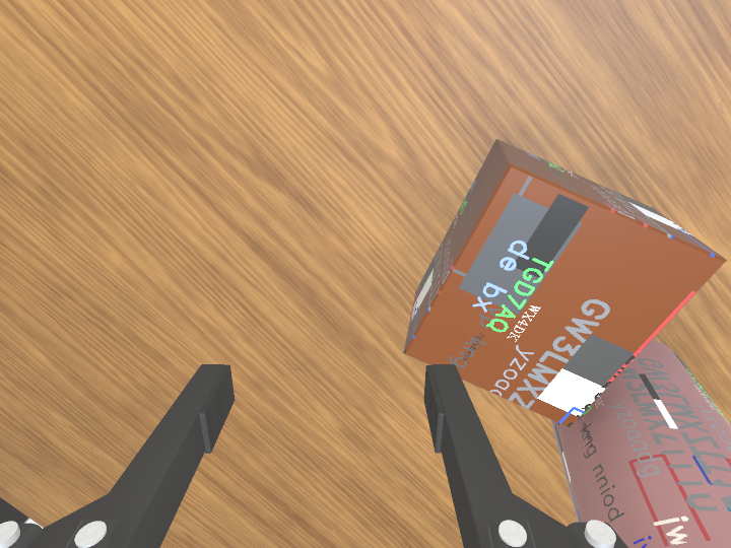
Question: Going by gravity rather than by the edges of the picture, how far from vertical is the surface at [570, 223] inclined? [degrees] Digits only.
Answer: 90

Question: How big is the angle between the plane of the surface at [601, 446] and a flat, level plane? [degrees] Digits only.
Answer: 90

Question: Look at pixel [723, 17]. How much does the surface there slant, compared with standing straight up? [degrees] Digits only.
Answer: 90

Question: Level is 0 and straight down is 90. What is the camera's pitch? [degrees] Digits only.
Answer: 62

